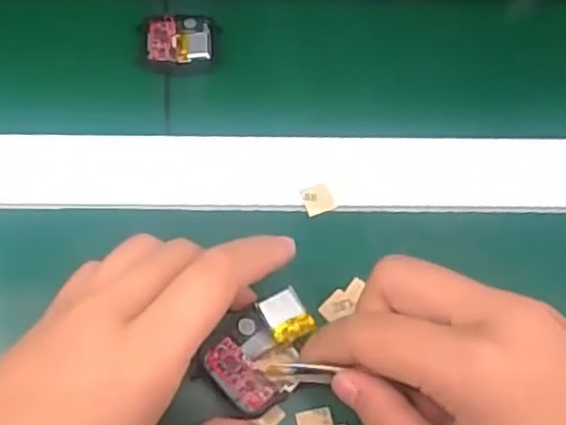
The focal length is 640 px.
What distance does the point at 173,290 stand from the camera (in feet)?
0.740

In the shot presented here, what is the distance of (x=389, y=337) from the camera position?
231mm

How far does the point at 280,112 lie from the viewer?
0.363 metres

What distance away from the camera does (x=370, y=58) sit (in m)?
0.380

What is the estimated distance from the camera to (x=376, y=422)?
0.808 ft

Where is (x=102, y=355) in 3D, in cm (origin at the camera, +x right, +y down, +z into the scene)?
(-6.2, 4.8, 21.5)

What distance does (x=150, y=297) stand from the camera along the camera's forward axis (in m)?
0.224

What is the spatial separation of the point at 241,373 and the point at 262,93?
0.157 m

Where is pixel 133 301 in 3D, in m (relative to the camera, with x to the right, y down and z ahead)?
(-0.054, 0.031, 0.224)

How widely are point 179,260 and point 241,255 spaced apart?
0.023 metres

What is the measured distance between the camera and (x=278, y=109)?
0.362m

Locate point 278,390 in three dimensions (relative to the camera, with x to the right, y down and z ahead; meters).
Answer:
(-0.004, 0.073, 0.277)

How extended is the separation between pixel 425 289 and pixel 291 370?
0.235ft

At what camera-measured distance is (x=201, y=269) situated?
23.2 centimetres

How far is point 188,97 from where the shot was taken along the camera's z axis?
0.344 m
